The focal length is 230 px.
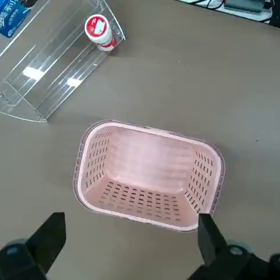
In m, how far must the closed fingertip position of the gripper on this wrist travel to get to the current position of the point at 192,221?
0.368

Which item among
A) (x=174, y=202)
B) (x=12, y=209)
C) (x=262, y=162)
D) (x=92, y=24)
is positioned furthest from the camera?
(x=12, y=209)

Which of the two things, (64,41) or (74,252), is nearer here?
(64,41)

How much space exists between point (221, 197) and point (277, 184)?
161 mm

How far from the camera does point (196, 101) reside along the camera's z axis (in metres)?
0.614

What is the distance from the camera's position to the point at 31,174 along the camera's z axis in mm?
658

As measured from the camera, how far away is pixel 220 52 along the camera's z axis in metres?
0.598

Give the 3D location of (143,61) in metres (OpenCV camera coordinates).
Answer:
(0.010, -0.211, 0.610)

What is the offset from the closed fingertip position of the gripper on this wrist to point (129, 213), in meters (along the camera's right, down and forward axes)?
(-0.017, 0.108, 0.334)

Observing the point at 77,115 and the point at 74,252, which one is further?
the point at 74,252

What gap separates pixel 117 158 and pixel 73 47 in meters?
0.321

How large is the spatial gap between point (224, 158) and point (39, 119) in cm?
52.8

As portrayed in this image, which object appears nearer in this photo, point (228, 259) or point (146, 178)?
point (228, 259)

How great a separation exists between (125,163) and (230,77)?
36.9 centimetres

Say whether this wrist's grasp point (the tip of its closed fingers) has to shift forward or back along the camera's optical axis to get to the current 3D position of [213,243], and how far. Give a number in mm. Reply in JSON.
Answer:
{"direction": "back", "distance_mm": 51}

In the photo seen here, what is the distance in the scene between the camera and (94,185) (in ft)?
1.774

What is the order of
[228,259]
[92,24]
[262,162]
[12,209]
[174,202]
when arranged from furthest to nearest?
1. [12,209]
2. [262,162]
3. [174,202]
4. [92,24]
5. [228,259]

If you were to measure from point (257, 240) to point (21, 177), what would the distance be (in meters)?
0.710

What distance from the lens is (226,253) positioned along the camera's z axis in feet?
0.305

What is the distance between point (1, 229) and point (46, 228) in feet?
2.326

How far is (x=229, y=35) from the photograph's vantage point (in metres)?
0.592

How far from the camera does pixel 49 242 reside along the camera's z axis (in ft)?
0.387

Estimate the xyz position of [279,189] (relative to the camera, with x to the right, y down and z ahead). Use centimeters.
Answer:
(39.5, 14.2, 62.7)

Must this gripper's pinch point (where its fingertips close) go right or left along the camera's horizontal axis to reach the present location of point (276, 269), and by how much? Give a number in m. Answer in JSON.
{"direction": "right", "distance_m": 0.058}

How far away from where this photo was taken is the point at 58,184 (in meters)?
0.658

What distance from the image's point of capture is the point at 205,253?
117 mm

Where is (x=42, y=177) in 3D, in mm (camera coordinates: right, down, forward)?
(-281, 107, 658)
